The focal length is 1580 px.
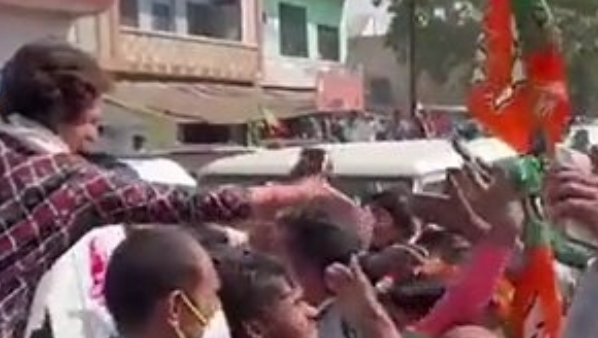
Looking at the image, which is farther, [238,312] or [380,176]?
[380,176]

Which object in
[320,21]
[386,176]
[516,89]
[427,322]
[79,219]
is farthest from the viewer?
[386,176]

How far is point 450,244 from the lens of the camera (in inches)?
183

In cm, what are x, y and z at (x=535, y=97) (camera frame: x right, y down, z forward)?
(55, -17, 365)

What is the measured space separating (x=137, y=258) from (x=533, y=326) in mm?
1075

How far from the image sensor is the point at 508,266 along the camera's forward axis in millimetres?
3387

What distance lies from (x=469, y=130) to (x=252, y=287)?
18.2ft

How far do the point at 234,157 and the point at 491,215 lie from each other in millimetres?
5154

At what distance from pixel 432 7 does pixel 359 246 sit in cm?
262

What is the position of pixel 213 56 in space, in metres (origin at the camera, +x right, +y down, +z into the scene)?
(-0.23, -0.30, 4.22)

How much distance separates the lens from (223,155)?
27.2 feet

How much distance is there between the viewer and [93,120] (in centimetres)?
273

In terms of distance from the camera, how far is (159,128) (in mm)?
3924

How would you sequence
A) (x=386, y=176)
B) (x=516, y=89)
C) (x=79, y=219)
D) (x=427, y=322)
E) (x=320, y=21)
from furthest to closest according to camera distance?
(x=386, y=176) > (x=320, y=21) > (x=516, y=89) > (x=427, y=322) > (x=79, y=219)

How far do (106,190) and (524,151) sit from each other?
54.4 inches

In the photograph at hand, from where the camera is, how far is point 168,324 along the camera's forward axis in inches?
105

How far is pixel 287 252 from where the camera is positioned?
375 centimetres

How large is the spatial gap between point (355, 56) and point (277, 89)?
42 centimetres

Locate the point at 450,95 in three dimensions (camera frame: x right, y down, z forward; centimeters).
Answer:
(100, -48, 1046)

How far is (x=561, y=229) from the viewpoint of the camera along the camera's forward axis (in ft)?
11.8

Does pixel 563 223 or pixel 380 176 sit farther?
pixel 380 176

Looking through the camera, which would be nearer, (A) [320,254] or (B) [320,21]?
(A) [320,254]

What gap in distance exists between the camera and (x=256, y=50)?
4967 mm
